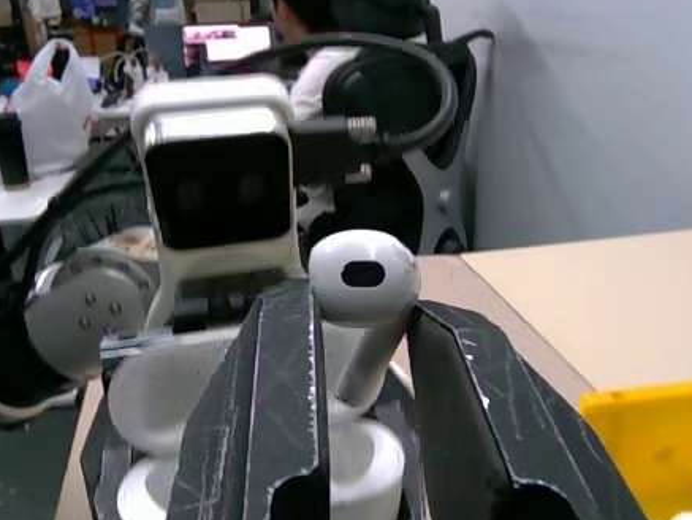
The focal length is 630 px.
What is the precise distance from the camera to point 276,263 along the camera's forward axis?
0.619ft

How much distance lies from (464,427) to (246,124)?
11.6 centimetres

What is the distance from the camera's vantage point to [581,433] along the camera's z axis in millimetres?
66

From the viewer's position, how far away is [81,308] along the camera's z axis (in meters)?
0.250

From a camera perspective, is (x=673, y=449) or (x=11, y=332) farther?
(x=673, y=449)

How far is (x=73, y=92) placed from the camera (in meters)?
1.397

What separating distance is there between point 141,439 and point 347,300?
0.074 meters

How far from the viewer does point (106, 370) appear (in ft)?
0.498

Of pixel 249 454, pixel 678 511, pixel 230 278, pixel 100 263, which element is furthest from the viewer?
pixel 678 511

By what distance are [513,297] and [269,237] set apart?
462 millimetres

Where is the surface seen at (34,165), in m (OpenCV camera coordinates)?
(-0.695, -0.210, 1.361)

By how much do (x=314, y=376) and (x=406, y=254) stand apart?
0.118 ft

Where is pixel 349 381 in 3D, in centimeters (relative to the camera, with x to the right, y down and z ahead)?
(0.1, 2.2, 11.5)

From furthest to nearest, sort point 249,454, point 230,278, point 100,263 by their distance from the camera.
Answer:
point 100,263 > point 230,278 > point 249,454

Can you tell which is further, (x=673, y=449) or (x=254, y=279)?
(x=673, y=449)

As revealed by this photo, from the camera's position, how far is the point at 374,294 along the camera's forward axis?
95 millimetres

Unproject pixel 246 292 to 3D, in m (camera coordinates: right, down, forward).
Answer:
(-0.029, 0.010, 0.182)

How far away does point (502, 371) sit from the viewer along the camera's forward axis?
73 mm

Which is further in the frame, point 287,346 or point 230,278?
point 230,278

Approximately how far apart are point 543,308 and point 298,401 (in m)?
0.551

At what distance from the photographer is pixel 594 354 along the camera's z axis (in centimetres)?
50.6

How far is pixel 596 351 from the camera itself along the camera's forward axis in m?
0.511
